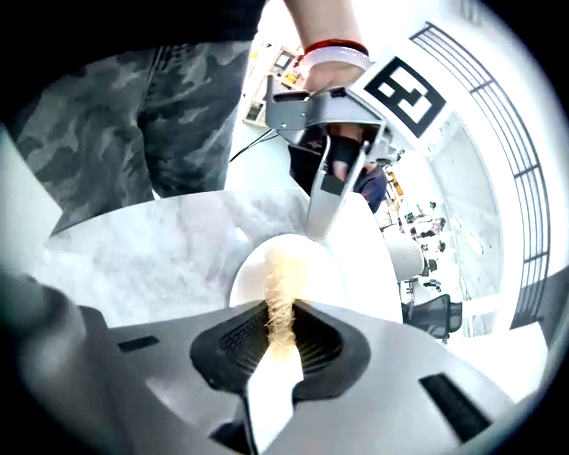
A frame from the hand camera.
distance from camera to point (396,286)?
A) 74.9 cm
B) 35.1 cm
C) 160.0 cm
B) 35.1 cm
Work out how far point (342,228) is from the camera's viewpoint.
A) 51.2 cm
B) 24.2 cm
B) 24.2 cm
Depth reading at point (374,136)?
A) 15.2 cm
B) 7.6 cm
B) 7.6 cm
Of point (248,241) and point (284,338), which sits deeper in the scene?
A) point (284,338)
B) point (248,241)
B) point (248,241)
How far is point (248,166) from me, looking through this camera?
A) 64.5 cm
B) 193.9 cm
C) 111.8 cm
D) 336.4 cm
C) 111.8 cm
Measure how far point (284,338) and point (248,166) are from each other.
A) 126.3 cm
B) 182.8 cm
A) 126.3 cm
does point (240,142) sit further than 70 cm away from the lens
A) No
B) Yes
B) Yes
